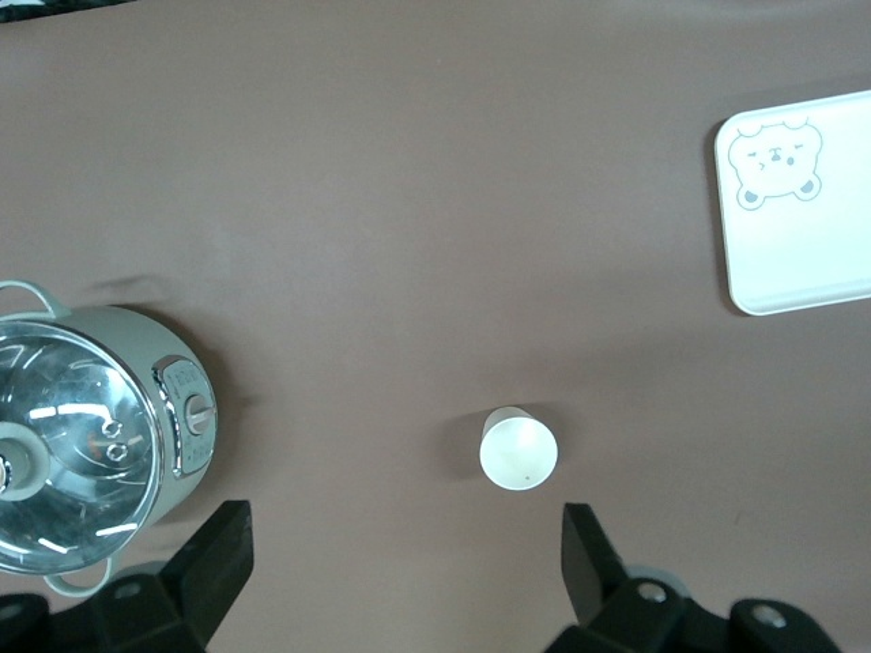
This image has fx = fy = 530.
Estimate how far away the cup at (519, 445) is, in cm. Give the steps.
True size ≈ 7.8 cm
Edges: (512, 488), (525, 412)
Apparent size = √((525 - 512)² + (488 - 412)²) = 77 px
Distance = focal length · true size / apparent size = 530 · 7.8 / 77 = 53.7 cm
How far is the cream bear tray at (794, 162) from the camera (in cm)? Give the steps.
True size ≈ 22.1 cm
Edges: (790, 104), (811, 305)
Apparent size = √((811 - 790)² + (305 - 104)²) = 202 px
Distance = focal length · true size / apparent size = 530 · 22.1 / 202 = 58.0 cm
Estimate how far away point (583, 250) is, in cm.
59.0
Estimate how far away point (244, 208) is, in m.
0.588
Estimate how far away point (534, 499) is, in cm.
62.4
